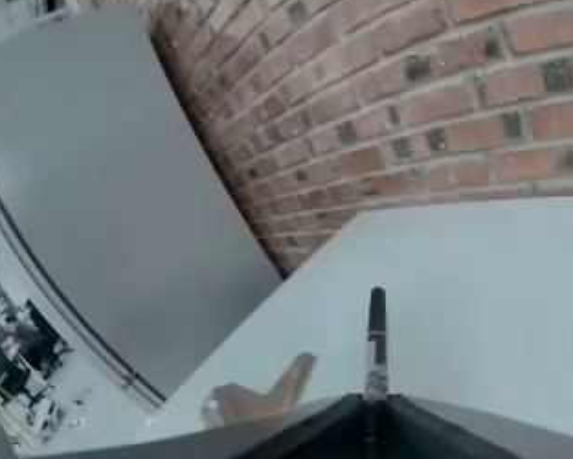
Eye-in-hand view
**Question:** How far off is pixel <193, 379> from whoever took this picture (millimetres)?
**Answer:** About 386 millimetres.

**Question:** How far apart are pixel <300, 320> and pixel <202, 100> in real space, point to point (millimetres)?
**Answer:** About 709 millimetres.

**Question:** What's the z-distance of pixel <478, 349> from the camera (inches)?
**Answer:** About 7.5 inches.

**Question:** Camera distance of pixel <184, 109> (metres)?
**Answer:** About 0.905 metres.

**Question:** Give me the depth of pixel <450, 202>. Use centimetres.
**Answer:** About 43.0 centimetres.

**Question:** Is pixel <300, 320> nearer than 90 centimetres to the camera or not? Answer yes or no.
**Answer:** Yes.

